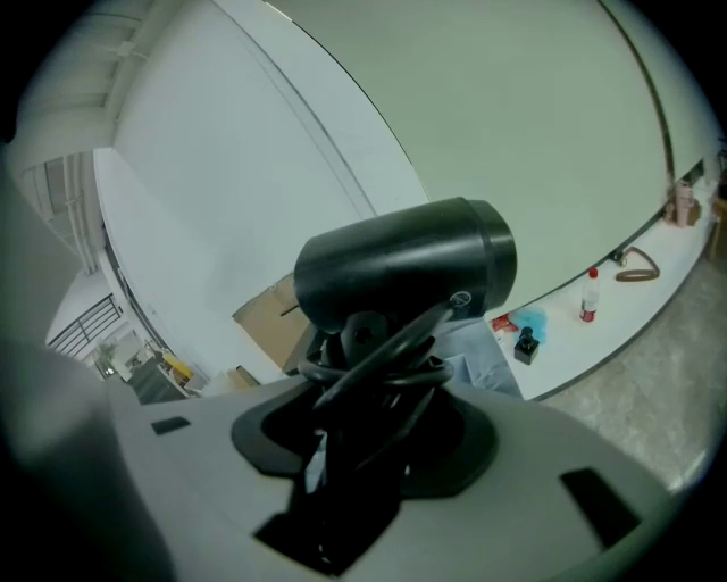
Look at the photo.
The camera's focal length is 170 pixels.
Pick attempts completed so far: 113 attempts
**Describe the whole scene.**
A fisheye view shows a black cylindrical device with a coiled cable mounted on a pale surface. Behind it are large pale walls and a cardboard box. To the right, a white table holds a few small items above a grey floor.

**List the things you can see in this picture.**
There is a black cylindrical device with a cable, a cardboard box, a white table, a red-capped bottle, a small black object, something blue and a brown loop-shaped item.

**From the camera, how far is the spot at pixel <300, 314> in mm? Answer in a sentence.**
In camera coordinates, the spot at pixel <300, 314> has a depth of 428 mm.

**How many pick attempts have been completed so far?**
So far, 113 attempts have been completed.

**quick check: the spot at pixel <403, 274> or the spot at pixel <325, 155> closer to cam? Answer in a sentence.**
Comparing how far the spot at pixel <403, 274> and the spot at pixel <325, 155> are from the camera, the nearer is the spot at pixel <403, 274>.

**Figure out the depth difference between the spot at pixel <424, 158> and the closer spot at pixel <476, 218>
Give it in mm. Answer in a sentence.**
The depth offset of the spot at pixel <424, 158> relative to the spot at pixel <476, 218> is 289 mm.

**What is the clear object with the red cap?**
It is a plastic bottle with a red label.

